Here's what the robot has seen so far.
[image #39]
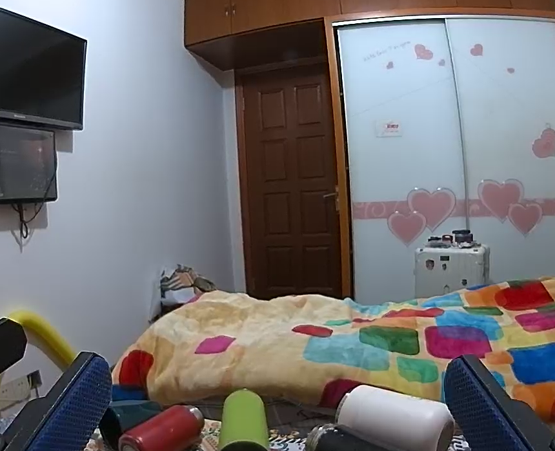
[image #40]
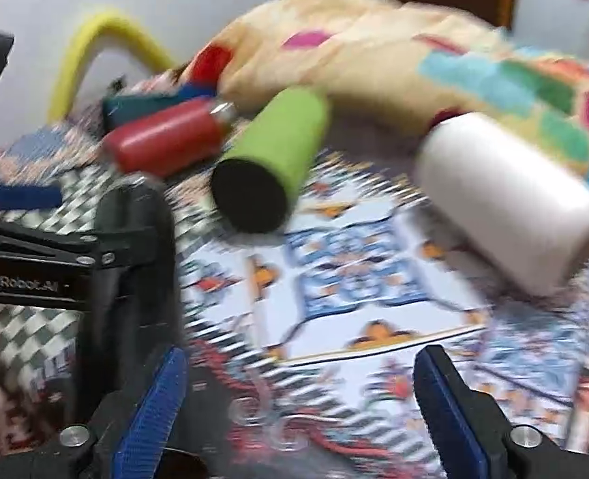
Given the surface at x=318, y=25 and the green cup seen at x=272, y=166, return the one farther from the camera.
the surface at x=318, y=25

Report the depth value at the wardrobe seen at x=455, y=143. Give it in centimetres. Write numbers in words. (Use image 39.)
two hundred thirteen centimetres

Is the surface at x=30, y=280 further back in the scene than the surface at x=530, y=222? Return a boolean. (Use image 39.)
false

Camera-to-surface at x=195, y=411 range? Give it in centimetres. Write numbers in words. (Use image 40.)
twenty-one centimetres

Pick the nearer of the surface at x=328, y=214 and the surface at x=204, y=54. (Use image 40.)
the surface at x=328, y=214

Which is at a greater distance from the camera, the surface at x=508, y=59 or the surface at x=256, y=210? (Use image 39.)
the surface at x=256, y=210

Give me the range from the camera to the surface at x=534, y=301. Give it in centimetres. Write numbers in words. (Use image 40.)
twenty-six centimetres

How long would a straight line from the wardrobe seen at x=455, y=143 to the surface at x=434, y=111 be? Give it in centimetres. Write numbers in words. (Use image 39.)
twenty-two centimetres

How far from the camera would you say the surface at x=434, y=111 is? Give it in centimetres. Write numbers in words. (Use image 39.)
two hundred fifteen centimetres

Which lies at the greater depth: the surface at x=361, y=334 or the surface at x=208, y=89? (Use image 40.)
the surface at x=208, y=89

